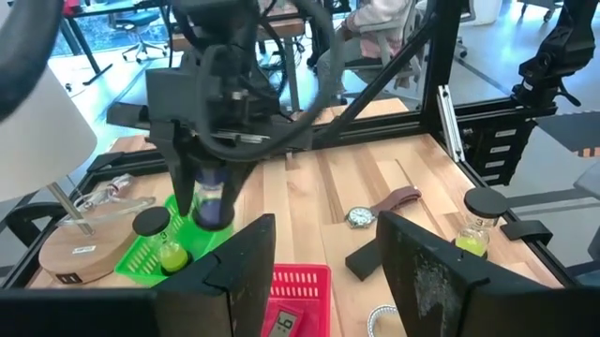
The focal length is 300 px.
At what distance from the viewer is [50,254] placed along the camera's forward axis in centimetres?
44.8

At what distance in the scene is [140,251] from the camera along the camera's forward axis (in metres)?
0.412

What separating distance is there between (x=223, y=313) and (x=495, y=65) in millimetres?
3529

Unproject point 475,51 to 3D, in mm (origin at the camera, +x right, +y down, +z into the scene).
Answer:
(1844, -1269, 3187)

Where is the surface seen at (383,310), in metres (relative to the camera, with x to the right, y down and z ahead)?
(0.094, 0.159, 0.345)

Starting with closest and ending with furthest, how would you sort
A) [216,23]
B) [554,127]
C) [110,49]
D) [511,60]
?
[216,23], [554,127], [511,60], [110,49]

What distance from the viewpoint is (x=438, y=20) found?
515mm

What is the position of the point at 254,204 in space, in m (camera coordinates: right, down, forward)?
(-0.084, 0.059, 0.537)

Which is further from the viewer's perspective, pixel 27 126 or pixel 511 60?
pixel 511 60

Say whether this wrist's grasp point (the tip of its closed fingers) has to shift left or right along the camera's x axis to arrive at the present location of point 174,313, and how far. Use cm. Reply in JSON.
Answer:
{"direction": "left", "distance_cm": 2.6}

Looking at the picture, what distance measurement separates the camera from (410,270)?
8.2cm

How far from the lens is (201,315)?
0.045 meters

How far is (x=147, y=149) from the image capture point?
2.375 ft

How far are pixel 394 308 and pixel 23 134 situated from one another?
0.459m

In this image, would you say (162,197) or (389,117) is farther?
(389,117)

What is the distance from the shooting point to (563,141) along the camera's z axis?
75.30 inches

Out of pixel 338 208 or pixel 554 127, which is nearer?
pixel 338 208

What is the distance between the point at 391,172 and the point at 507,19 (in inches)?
186.49

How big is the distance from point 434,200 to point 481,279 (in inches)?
18.61

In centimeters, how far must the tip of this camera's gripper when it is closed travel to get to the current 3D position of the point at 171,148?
18.8

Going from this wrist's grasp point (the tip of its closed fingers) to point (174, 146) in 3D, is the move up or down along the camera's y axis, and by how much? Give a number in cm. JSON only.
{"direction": "up", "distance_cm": 4.0}

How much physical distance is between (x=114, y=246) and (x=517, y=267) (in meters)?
0.561

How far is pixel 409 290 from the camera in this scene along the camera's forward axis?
0.269ft

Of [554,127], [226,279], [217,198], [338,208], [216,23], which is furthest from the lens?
[554,127]

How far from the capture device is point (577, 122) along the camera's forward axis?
2.063 m

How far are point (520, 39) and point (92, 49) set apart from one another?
5317 millimetres

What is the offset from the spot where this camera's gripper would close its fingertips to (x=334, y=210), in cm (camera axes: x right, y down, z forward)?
(4.4, 4.5, 39.6)
